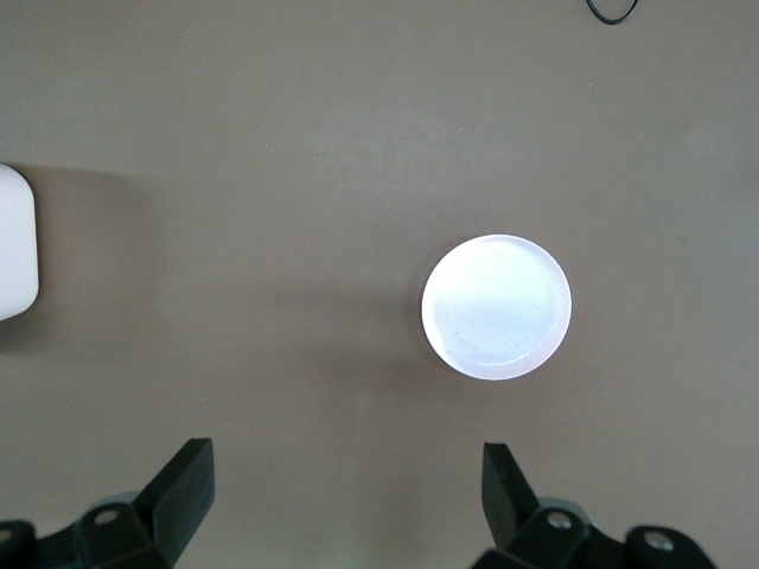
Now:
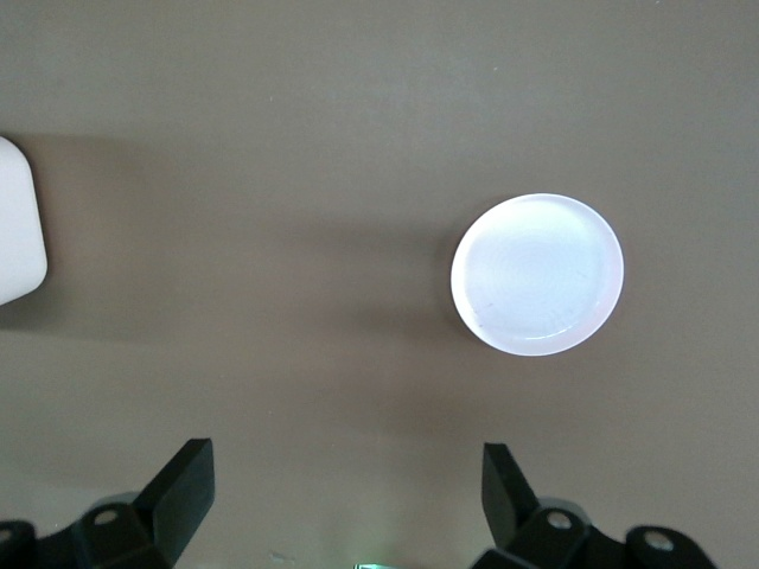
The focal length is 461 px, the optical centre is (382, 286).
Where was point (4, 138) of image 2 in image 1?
[11, 168]
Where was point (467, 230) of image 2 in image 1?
[436, 265]
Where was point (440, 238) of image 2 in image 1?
[412, 272]
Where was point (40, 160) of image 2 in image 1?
[44, 191]
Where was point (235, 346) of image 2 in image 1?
[218, 370]
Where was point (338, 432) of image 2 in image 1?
[313, 454]
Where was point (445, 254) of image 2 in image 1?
[416, 288]
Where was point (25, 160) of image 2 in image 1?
[29, 190]
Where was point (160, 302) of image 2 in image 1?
[148, 327]
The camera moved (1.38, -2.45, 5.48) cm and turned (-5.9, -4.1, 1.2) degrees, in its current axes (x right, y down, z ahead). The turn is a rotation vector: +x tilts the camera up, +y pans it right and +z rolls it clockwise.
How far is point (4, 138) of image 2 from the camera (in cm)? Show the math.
In image 1: (11, 168)
Lens distortion: small
With the camera's turn undone = (11, 168) rotated by (5.9, 4.1, -1.2) degrees = (50, 131)
Shift in x = 50 − 4 = 46 px
Pixels from centre = 50 − 382 = -332 px
Depth = (focal length × move right − pixels from centre × move ahead) / shift = (461 × 1.38 − (-332) × 5.48) / 46 = (636.18 − (-1819.36)) / 46 = 2455.54 / 46 = 53.4 cm
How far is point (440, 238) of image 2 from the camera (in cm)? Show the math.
In image 1: (412, 272)
Lens distortion: small
With the camera's turn undone = (412, 272) rotated by (5.9, 4.1, -1.2) degrees = (445, 223)
Shift in y = 223 − 238 = -15 px
Pixels from centre = 223 − 286 = -63 px
Depth = (focal length × move down − pixels from centre × move ahead) / shift = (461 × (-2.45) − (-63) × 5.48) / (-15) = (-1129.45 − (-345.24)) / (-15) = -784.21 / (-15) = 52.3 cm
